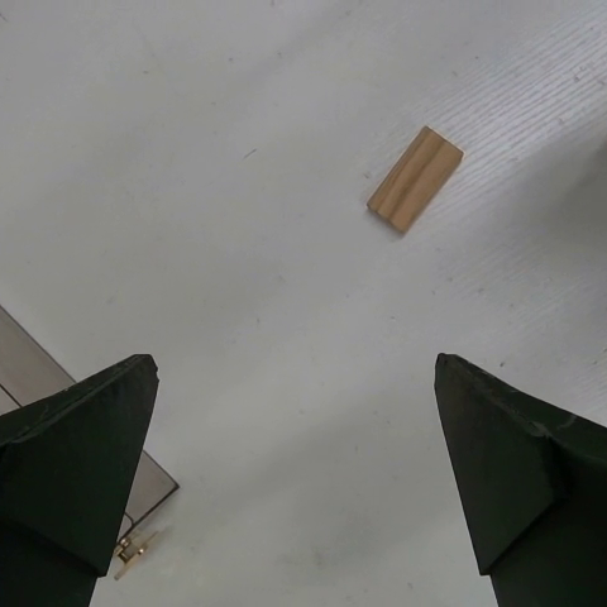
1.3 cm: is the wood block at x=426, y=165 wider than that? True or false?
True.

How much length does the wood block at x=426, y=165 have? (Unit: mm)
58

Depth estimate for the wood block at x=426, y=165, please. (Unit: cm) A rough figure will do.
30

